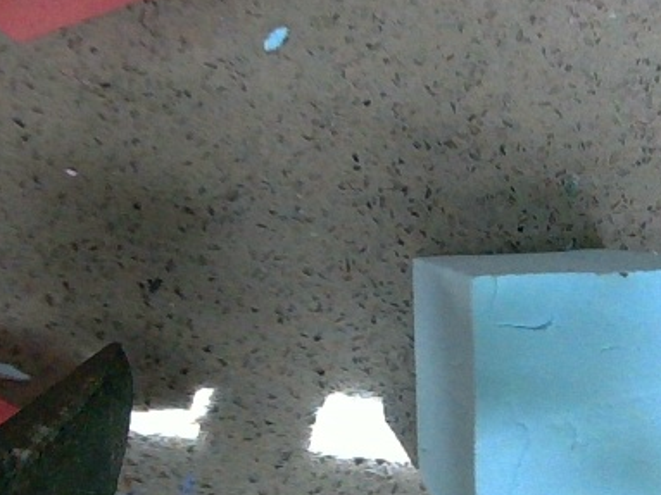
* **the blue block seen at (x=568, y=457) lateral displacement (millimeters; positive means right):** +32
* **axial distance tip to the blue block seen at (x=568, y=457) (millimeters):** 16
